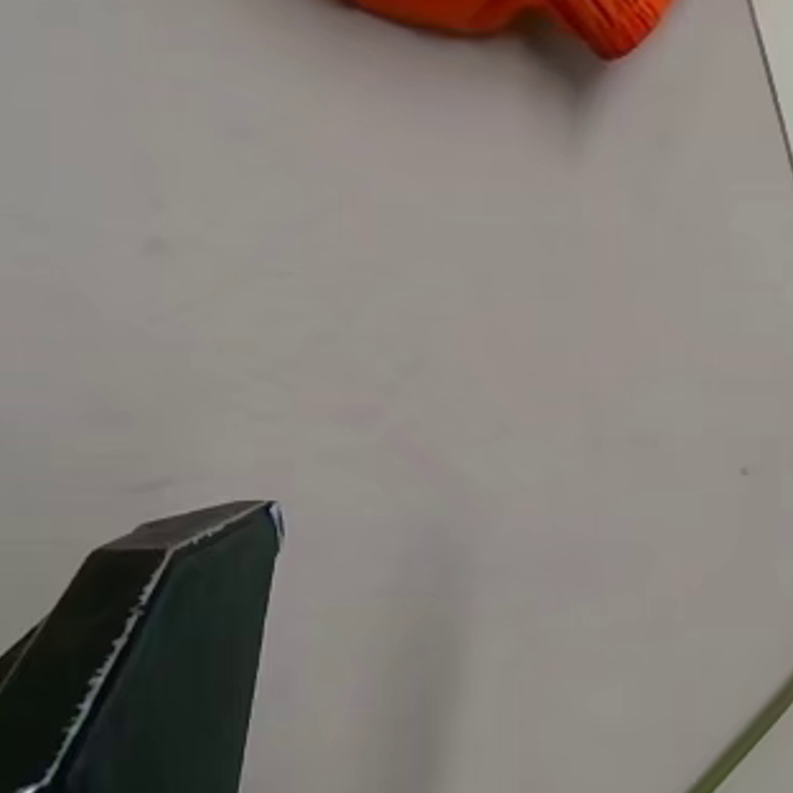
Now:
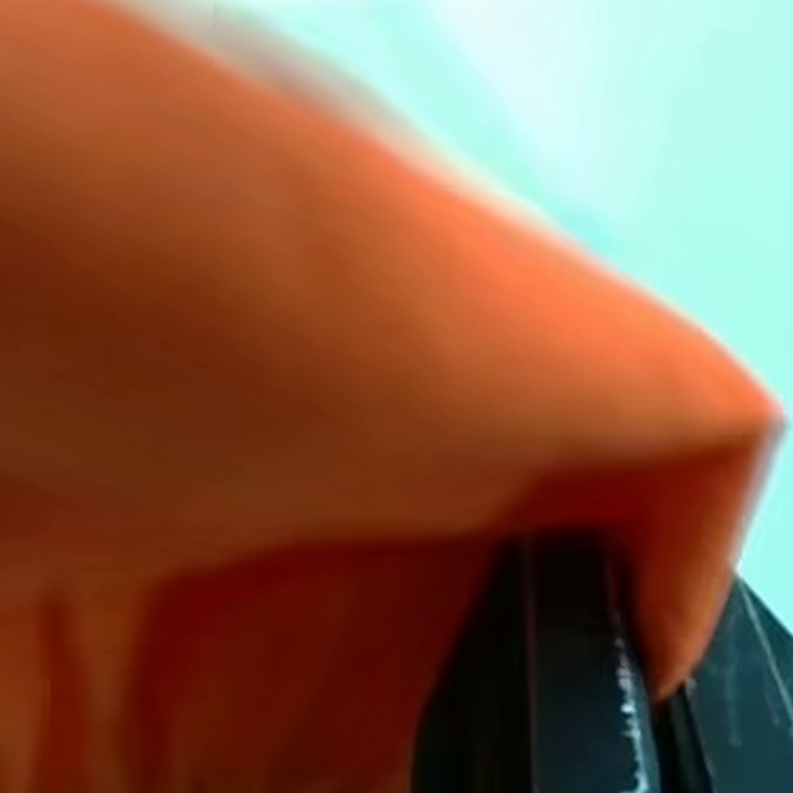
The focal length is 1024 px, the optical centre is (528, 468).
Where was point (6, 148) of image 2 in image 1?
out of view
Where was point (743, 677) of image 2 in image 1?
on the gripper
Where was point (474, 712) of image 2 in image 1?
on the gripper
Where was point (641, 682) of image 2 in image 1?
on the gripper
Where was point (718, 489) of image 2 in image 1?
out of view
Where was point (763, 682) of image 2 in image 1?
on the gripper
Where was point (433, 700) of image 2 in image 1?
on the gripper
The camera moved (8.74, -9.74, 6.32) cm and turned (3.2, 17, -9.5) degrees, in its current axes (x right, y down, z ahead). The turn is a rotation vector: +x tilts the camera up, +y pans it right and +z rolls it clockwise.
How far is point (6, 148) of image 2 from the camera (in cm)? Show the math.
Same point in image 1: out of view, so can't triangulate
Estimated depth: about 8.9 cm
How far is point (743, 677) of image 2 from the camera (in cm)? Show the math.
Same point in image 1: it moves with the camera, so can't triangulate
Estimated depth: about 6.8 cm
